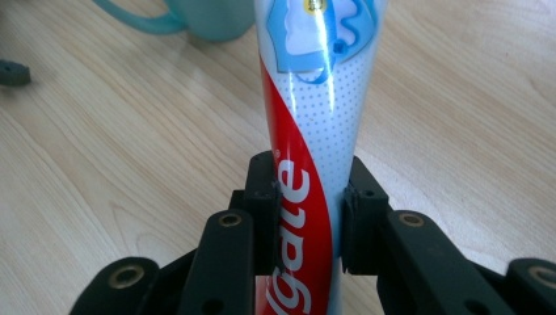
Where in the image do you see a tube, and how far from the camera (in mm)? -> [315, 151], 74mm
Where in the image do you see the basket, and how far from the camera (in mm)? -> I can't find the basket in this picture.
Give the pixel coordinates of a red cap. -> I can't tell, because I don't see any red cap.
